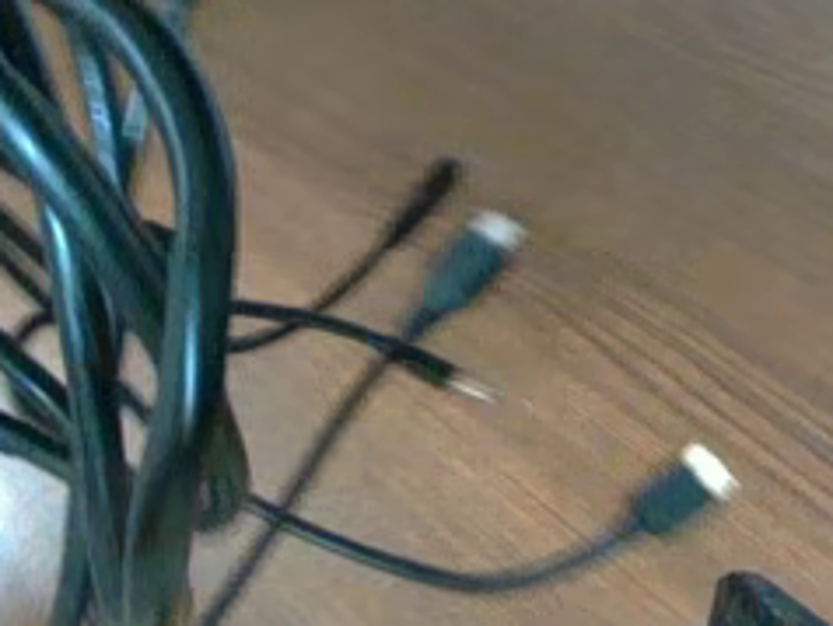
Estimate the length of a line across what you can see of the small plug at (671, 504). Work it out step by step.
Actual span ≈ 4.4 cm
Edges: (642, 531), (720, 460)
Span in pixels = √((720 - 642)² + (531 - 460)²) = 105 px
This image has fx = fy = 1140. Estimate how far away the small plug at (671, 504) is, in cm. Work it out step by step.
Depth = focal length · actual span / span in pixels = 1140 · 4.4 / 105 = 47.8 cm
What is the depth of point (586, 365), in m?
0.518
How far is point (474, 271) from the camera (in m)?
0.561
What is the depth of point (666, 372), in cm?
50.4
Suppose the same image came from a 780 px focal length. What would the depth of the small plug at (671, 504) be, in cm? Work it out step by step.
Depth = focal length · actual span / span in pixels = 780 · 4.4 / 105 = 32.7 cm
